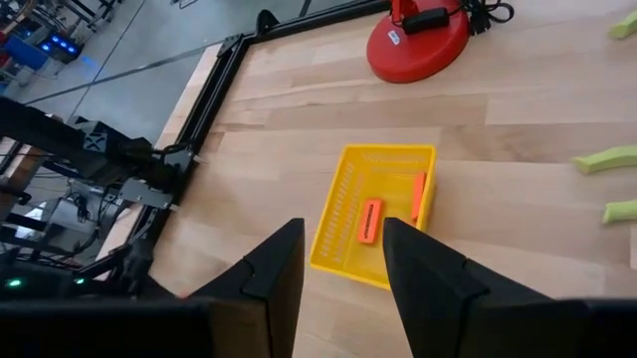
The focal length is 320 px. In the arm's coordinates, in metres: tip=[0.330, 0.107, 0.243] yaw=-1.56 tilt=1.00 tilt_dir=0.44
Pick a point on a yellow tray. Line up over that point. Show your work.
Yellow tray: pixel (342, 215)
Spot straight below the gripper: (478, 312)
Gap right in the image ≈ -0.124 m
Gap up in the image ≈ 0.115 m
Image right, in the arm's axes = (cos(yaw), sin(yaw)) = (cos(-1.56), sin(-1.56)) = (0.011, -1.000)
Image up, in the arm's axes = (-sin(yaw), cos(yaw)) = (1.000, 0.011)
Move = gap right * image right + gap up * image up = -0.124 * (0.011, -1.000) + 0.115 * (1.000, 0.011) = (0.114, 0.125) m
New position = tip + move = (0.330, 0.107) + (0.114, 0.125) = (0.444, 0.232) m
Length of the move = sqrt(0.114^2 + 0.125^2) = 0.169 m
Lined up already (within 0.02 m)? 0.169 >= 0.02, so no
